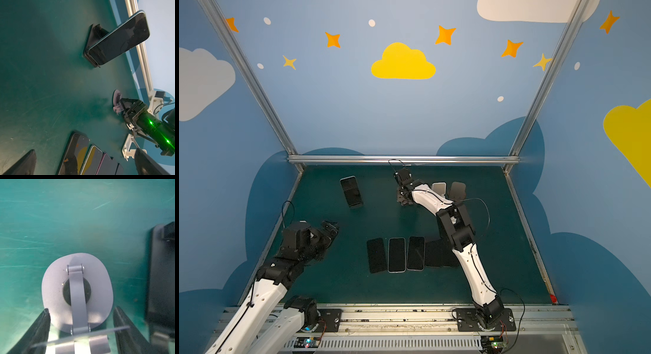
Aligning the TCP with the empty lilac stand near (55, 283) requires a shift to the left.
